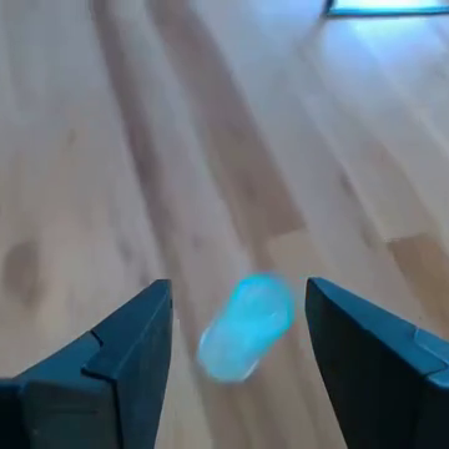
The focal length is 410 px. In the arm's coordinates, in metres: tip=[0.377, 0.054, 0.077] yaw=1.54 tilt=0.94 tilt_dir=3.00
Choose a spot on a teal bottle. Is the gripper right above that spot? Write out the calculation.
Teal bottle: at (245, 327)
Where the gripper would land: (216, 344)
Offset right in the picture: about 0.007 m
Offset up in the picture: about 0.001 m
Picture right, in the arm's axes = (cos(yaw), sin(yaw)) = (cos(1.54), sin(1.54)) = (0.031, 1.000)
Picture up, in the arm's axes = (-sin(yaw), cos(yaw)) = (-1.000, 0.031)
Move = offset right * picture right + offset up * picture up = 0.007 * (0.031, 1.000) + 0.001 * (-1.000, 0.031) = (-0.001, 0.007) m
New position = tip + move = (0.377, 0.054) + (-0.001, 0.007) = (0.376, 0.061) m
Distance to move = sqrt((-0.001)^2 + 0.007^2) = 0.007 m
Lined up (within 0.02 m)? 0.007 < 0.02, so yes
